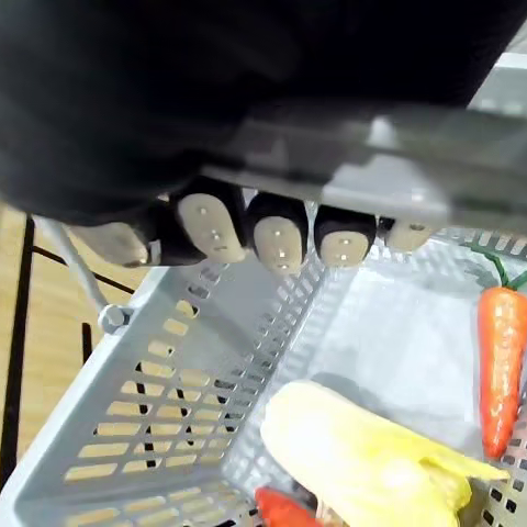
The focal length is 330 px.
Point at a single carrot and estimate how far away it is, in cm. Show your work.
Pixel: (503, 351)
Opposite edges: (484, 446), (515, 278)
Span in the image = sqrt((515 - 484)**2 + (446 - 278)**2) = 171 px
True span ~ 13.2 cm
Distance from the camera = focal length * true span / span in the image = 330 * 13.2 / 171 = 25.5 cm
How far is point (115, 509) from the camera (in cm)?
19.9
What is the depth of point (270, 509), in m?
0.26
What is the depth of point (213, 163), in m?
0.07
